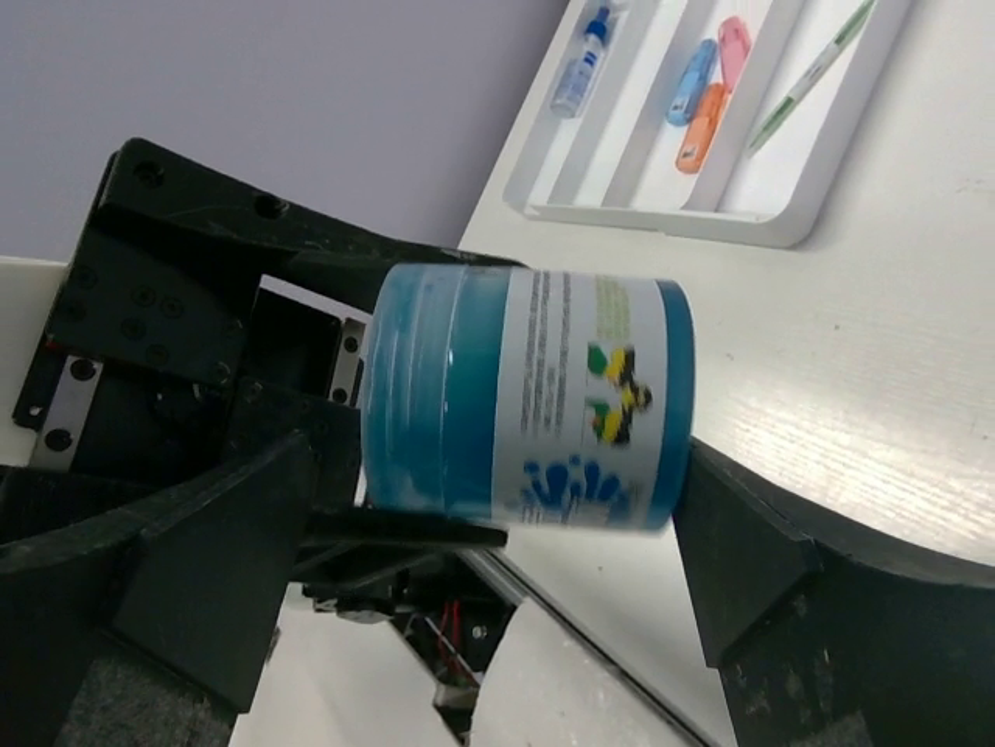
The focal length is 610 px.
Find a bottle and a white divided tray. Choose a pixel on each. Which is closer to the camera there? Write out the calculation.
Bottle: pixel (526, 396), depth ≈ 12.2 cm
White divided tray: pixel (599, 167), depth ≈ 63.7 cm
Comparison: 12.2 < 63.7
Answer: bottle
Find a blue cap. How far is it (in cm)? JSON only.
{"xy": [599, 27], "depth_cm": 68.4}
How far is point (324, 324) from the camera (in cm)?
18.1
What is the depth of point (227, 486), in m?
0.106
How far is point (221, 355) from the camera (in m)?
0.167
